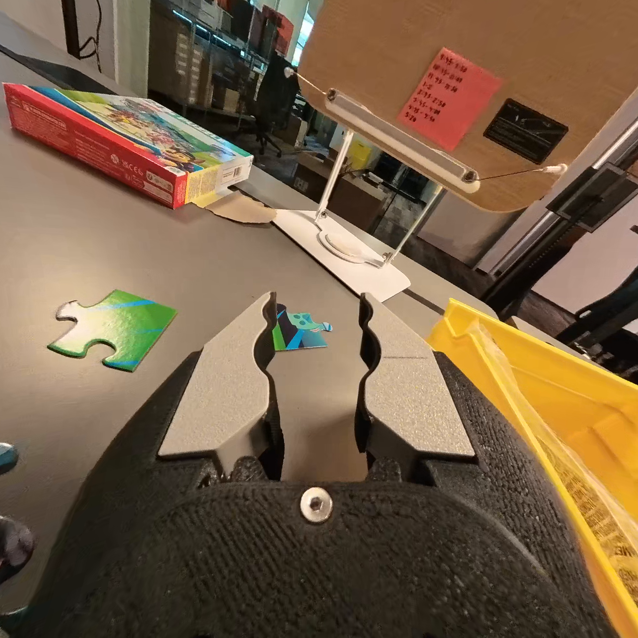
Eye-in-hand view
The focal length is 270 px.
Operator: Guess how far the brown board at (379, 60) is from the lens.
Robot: Judging by eye, the brown board at (379, 60) is 0.315 meters from the camera.
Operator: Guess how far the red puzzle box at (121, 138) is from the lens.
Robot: Judging by eye, the red puzzle box at (121, 138) is 0.285 meters from the camera.
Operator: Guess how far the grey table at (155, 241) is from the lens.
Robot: Judging by eye, the grey table at (155, 241) is 0.251 meters from the camera.
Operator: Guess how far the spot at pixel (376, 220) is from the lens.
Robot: Judging by eye, the spot at pixel (376, 220) is 2.905 meters from the camera.
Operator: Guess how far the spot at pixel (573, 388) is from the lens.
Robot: Judging by eye, the spot at pixel (573, 388) is 0.215 meters from the camera.
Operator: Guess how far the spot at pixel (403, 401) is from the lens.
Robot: Judging by eye, the spot at pixel (403, 401) is 0.075 meters from the camera.
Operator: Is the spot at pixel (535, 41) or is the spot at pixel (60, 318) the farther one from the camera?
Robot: Between the spot at pixel (535, 41) and the spot at pixel (60, 318), the object deeper in the scene is the spot at pixel (535, 41).
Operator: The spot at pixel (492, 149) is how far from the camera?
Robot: The spot at pixel (492, 149) is at a depth of 0.298 meters.
